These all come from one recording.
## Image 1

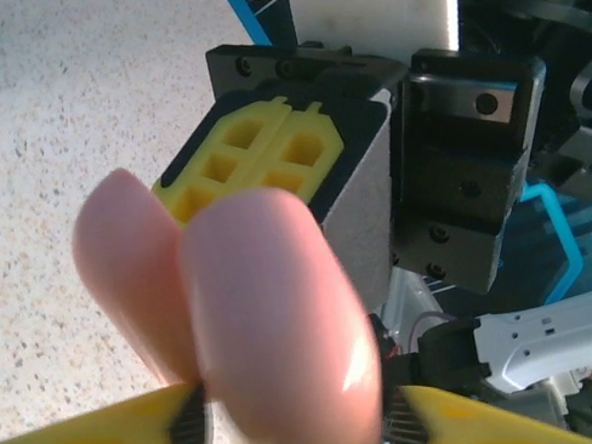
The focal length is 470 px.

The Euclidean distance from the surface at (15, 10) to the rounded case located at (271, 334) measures 36.5 cm.
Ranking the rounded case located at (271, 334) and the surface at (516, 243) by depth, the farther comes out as the surface at (516, 243).
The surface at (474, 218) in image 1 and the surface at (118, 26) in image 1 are 38.1 cm apart.
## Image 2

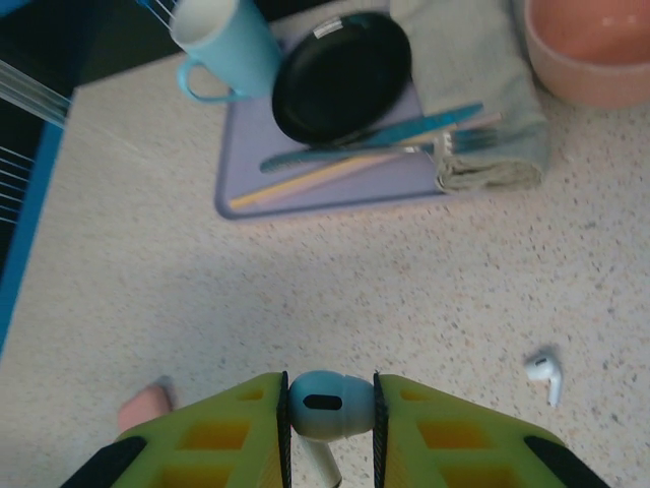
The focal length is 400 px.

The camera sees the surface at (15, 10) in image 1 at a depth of 32.9 cm.
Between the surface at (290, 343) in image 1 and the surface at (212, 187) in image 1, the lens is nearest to the surface at (290, 343) in image 1.
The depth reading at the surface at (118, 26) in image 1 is 41.0 cm.
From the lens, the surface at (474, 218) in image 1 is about 13.7 cm away.
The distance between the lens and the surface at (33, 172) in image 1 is 29.5 cm.
